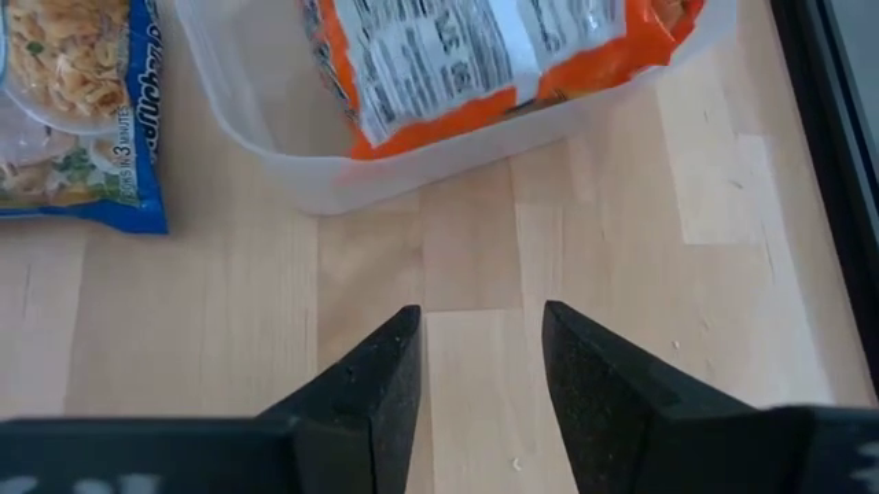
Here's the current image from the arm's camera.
Q: Sideways distance, fingertips to the packet @ 80,52?
a) right: 0.149 m b) left: 0.149 m
A: b
Q: If we only count the gripper's forward direction, how far is the packet @ 80,52 from the fingertips?
a) 0.034 m b) 0.090 m c) 0.055 m
A: b
